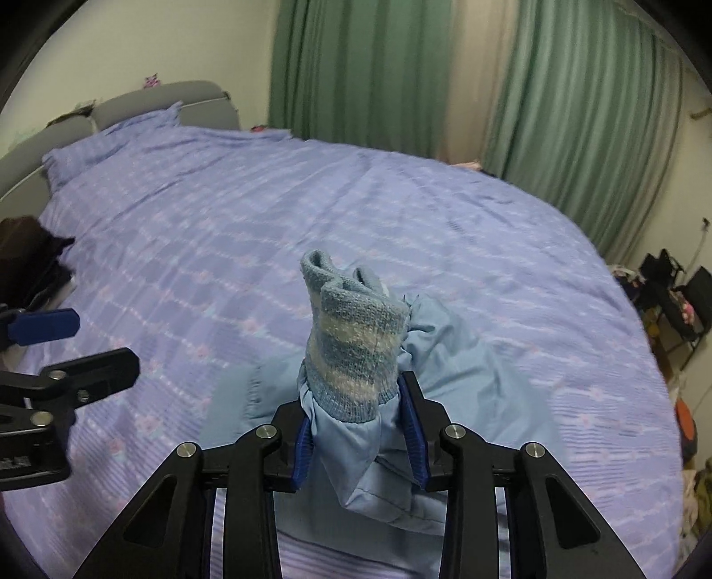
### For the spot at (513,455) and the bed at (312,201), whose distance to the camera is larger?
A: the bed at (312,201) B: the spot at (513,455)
A

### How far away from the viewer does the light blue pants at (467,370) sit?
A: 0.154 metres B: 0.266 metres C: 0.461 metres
A

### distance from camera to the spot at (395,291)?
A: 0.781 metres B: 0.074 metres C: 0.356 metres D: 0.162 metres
C

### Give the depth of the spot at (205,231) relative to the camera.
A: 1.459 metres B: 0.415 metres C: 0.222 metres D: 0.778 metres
B

